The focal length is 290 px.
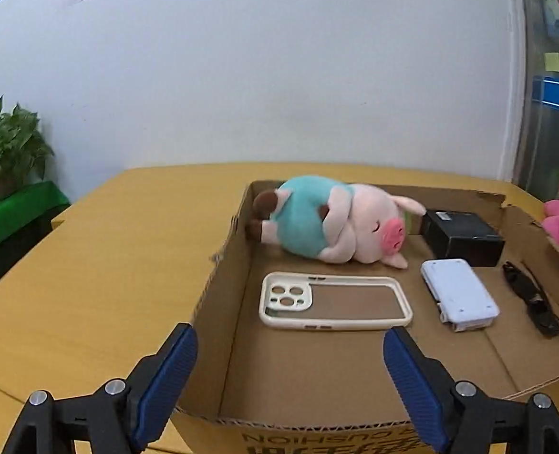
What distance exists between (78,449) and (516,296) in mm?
475

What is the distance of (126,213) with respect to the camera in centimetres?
49.9

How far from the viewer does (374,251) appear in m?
0.316

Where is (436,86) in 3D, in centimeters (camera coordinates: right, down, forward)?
(44.8, -41.7, 69.4)

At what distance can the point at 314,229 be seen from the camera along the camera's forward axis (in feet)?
1.017

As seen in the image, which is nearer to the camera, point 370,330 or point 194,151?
point 370,330

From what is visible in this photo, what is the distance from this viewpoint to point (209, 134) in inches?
30.16

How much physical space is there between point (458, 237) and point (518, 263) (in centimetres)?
14.7

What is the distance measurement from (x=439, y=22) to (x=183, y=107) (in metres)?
0.772

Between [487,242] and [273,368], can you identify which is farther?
[487,242]

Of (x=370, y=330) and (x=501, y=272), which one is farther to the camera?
(x=501, y=272)

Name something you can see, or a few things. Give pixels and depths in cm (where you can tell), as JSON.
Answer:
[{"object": "cream phone case", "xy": [336, 301], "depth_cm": 28.4}, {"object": "shallow cardboard box", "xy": [236, 251]}, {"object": "pig plush", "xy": [336, 222], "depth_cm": 30.3}, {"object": "black box", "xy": [462, 237], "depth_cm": 31.8}]

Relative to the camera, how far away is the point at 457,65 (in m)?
0.657

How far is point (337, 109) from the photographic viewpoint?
74.0 cm

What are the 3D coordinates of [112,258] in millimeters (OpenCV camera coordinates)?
(-232, 41, 360)

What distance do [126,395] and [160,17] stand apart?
0.872m

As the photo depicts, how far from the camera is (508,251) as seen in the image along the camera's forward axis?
37.0cm

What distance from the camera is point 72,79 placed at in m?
0.653
